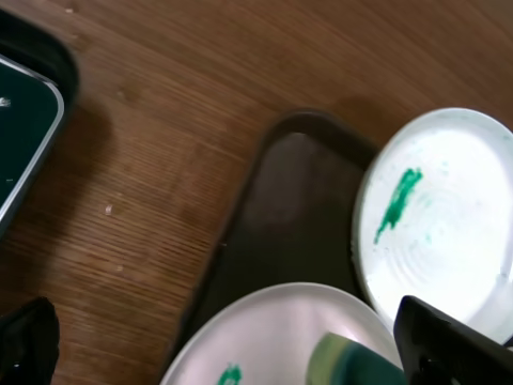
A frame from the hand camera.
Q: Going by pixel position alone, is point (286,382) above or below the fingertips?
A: below
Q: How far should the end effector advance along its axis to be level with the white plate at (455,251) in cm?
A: 16.6 centimeters
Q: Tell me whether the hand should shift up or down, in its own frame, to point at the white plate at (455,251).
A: down
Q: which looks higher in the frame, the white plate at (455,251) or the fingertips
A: the white plate at (455,251)
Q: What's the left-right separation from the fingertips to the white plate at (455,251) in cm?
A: 19.2 centimeters right
